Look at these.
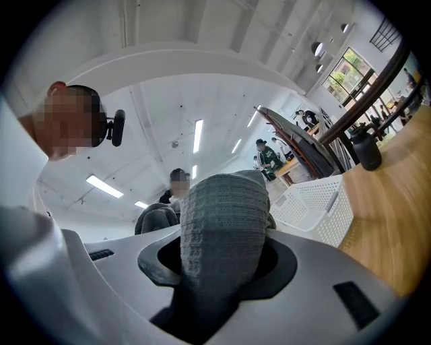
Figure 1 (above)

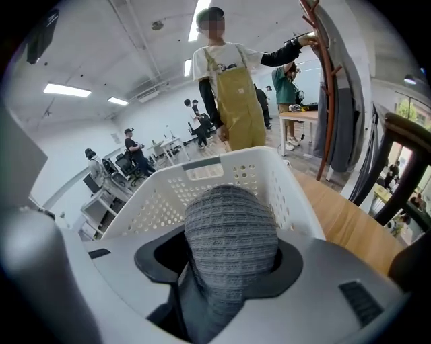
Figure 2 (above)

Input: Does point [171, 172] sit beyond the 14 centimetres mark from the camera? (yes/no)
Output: yes
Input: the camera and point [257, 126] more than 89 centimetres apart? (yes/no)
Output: no
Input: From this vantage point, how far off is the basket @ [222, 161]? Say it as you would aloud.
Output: eighteen centimetres
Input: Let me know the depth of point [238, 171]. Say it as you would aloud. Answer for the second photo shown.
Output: eighteen centimetres
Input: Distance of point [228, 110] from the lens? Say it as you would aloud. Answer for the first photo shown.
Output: three hundred seventy-nine centimetres
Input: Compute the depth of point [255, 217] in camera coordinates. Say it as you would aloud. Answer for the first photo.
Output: seven centimetres
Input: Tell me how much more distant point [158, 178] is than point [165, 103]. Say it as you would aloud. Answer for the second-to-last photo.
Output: one hundred sixty-seven centimetres
